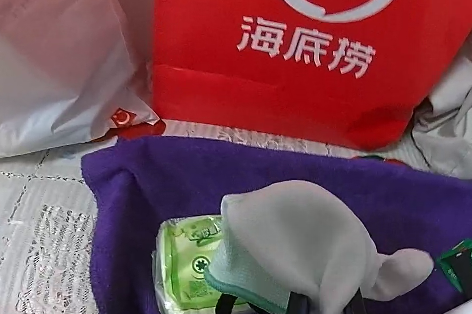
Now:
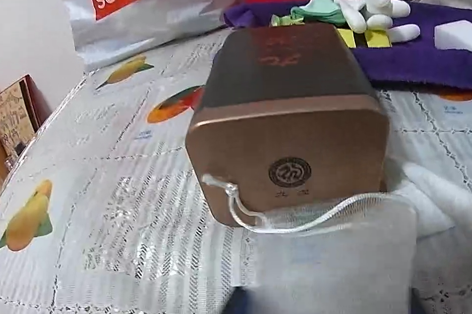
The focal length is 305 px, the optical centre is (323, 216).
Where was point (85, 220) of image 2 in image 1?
out of view
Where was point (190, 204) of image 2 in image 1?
out of view
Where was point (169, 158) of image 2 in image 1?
out of view
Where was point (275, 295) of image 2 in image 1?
out of view
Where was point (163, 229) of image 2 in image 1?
out of view
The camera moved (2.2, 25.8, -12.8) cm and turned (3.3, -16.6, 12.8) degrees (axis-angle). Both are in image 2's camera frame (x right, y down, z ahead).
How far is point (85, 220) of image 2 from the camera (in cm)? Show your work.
Match in image 1: out of view, so can't triangulate
Depth ~ 14.8 cm
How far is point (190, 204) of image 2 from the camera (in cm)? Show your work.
Match in image 1: out of view, so can't triangulate
Depth ~ 15.8 cm
